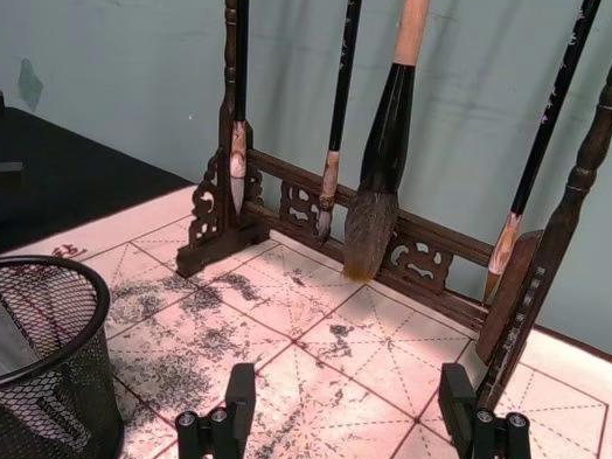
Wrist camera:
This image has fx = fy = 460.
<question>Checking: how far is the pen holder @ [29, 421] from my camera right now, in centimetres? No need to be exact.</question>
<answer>19cm.</answer>
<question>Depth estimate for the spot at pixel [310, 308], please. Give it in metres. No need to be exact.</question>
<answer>0.37m.</answer>
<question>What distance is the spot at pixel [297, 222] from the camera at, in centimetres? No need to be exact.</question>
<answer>36cm.</answer>
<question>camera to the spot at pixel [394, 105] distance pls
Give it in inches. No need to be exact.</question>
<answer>10in.</answer>
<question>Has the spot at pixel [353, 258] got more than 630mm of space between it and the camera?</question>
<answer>No.</answer>
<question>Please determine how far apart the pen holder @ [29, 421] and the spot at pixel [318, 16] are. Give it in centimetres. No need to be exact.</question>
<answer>37cm.</answer>
